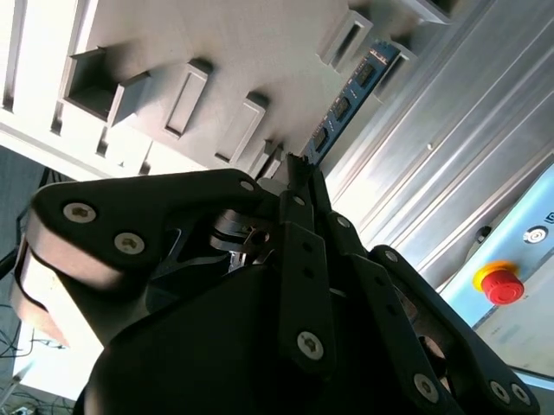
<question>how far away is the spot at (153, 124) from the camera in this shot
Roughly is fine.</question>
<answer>27 cm</answer>
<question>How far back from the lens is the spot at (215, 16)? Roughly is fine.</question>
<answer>23 cm</answer>
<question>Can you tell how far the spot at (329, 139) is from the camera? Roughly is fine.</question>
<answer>16 cm</answer>
